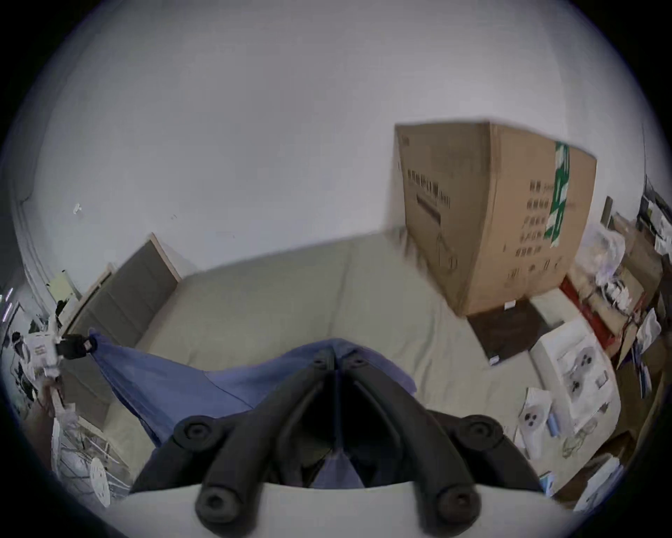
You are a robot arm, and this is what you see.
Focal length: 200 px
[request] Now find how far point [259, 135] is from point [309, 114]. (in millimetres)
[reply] About 238 mm.
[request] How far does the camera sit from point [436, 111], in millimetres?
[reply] About 624 mm.
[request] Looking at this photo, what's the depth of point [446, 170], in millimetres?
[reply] About 418 mm.
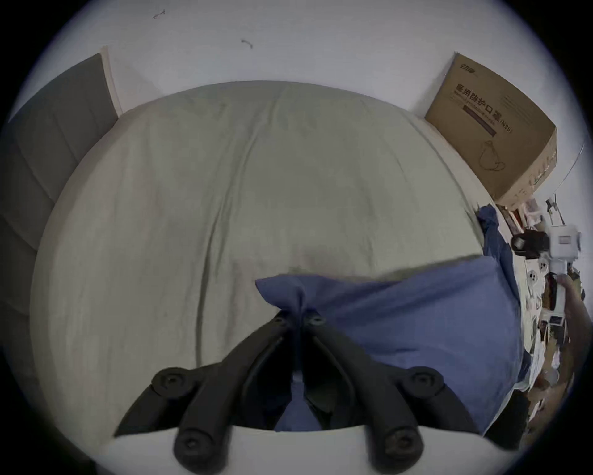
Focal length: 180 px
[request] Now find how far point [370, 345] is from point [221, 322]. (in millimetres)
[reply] About 139 mm.
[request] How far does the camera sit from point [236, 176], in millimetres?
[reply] About 211 mm.
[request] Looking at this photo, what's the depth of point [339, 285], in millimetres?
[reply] About 157 mm.
